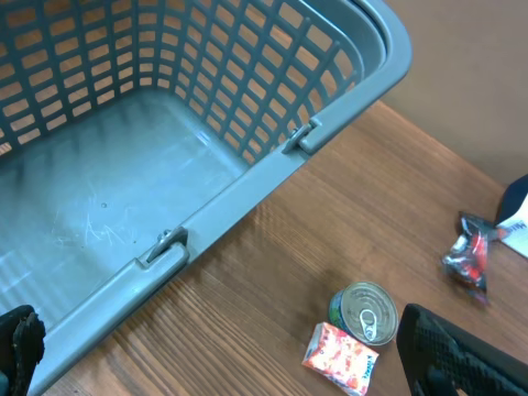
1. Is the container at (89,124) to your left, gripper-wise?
Yes
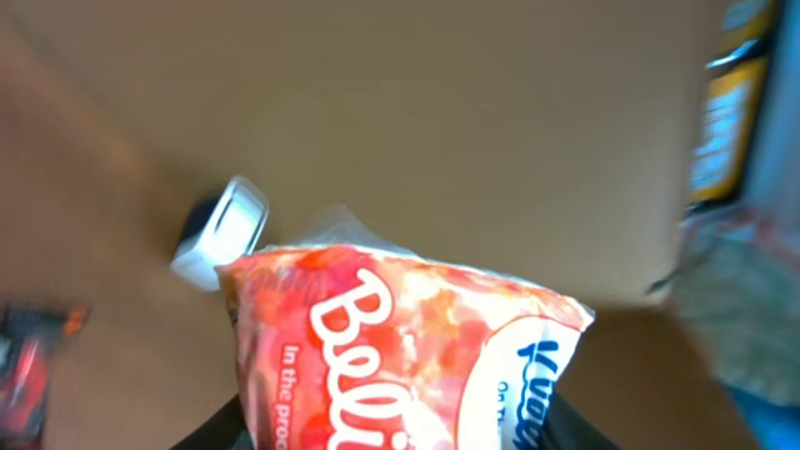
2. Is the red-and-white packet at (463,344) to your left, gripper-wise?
No
